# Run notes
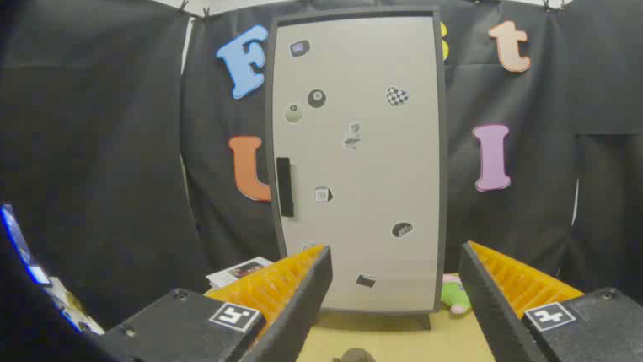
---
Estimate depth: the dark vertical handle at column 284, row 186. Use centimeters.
61.6
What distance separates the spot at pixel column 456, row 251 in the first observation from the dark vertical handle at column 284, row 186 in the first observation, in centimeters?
90.3
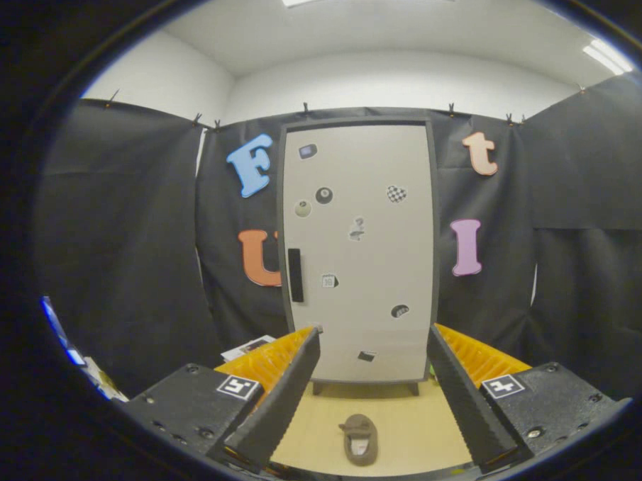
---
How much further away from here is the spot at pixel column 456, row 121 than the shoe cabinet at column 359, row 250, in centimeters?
42.1
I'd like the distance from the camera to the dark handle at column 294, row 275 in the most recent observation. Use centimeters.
56.7
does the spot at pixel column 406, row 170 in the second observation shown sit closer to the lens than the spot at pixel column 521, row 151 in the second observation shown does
Yes
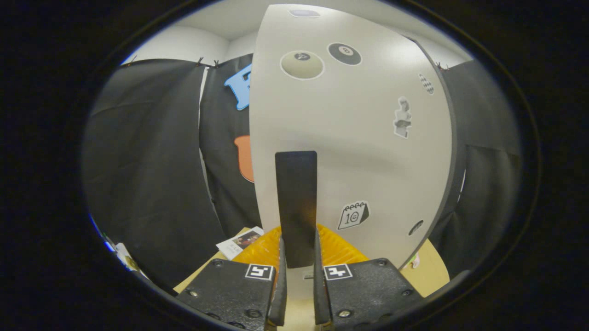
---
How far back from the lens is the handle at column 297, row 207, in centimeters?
11.1
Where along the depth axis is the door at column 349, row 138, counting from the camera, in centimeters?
14.1
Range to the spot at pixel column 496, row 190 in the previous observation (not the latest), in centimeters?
90.7
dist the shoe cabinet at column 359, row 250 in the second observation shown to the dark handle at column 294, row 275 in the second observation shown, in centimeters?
17.4
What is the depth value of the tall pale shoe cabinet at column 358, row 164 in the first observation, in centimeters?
56.1
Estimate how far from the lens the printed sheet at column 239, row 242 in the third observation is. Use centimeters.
56.2
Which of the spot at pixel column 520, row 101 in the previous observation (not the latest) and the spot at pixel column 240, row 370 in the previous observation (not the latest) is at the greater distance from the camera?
spot at pixel column 520, row 101 in the previous observation (not the latest)
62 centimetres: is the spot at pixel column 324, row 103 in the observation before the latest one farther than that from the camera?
Yes
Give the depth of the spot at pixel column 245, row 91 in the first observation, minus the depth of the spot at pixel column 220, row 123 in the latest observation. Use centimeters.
34.0
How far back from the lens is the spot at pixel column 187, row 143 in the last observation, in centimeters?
71.4
